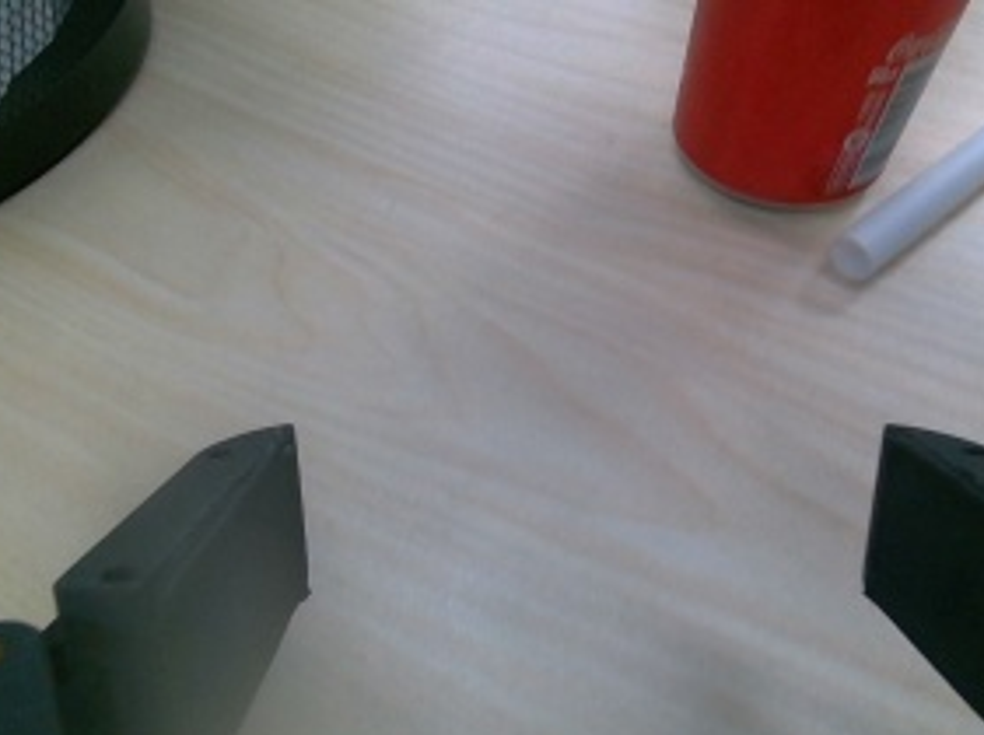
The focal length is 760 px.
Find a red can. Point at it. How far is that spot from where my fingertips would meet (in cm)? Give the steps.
Where the fingertips would meet: at (580, 463), depth ≈ 11.2 cm
Red can: at (807, 71), depth ≈ 16.7 cm
Ahead = object depth - fingertip depth = 16.7 - 11.2 = 5.5 cm
Right of the fingertips ≈ 5.4 cm
Down from the fingertips ≈ -8.3 cm
Total distance = √(ahead² + right² + down²) = √(5.5² + 5.4² + (-8.3)²) = 11.3 cm
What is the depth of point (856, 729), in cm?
13.2
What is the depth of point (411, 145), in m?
0.21
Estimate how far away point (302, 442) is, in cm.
16.1
